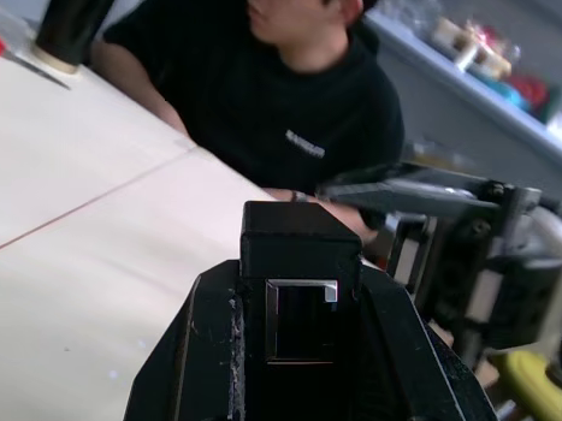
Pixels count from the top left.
Distance from camera: which is greater, pixel x=308, y=55 or the black box near x=301, y=249? Use a full sentence.
Answer:
When pixel x=308, y=55 and the black box near x=301, y=249 are compared by camera distance, the farther is pixel x=308, y=55.
Say which is nearer to the lens: pixel x=83, y=31 or pixel x=235, y=298. Use a full sentence.
Answer:
Between pixel x=235, y=298 and pixel x=83, y=31, the nearer to the camera turns out to be pixel x=235, y=298.
Depth order question: does pixel x=212, y=350 come after pixel x=358, y=94 going away from the camera?
Answer:
nope
How far away does pixel x=268, y=105 sit from the point where this was shot? No need to be exact. Use a full sentence.
Answer:
In this image, the depth of pixel x=268, y=105 is roughly 863 millimetres.
Give the depth of pixel x=353, y=131 relative to the camera. No need to be exact. Tell me briefly.
Answer:
Along the camera's viewing axis, pixel x=353, y=131 is 900 millimetres out.
Determine the distance from the black box near x=301, y=249 to pixel x=212, y=350. No need to be exact. Use a full sentence.
Answer:
From the black box near x=301, y=249 to pixel x=212, y=350 it is 25 millimetres.
What's the straight distance from pixel x=235, y=298 over to pixel x=358, y=94? No need to be exact. Tell me briefly.
Answer:
The estimated distance from pixel x=358, y=94 to pixel x=235, y=298 is 854 millimetres.
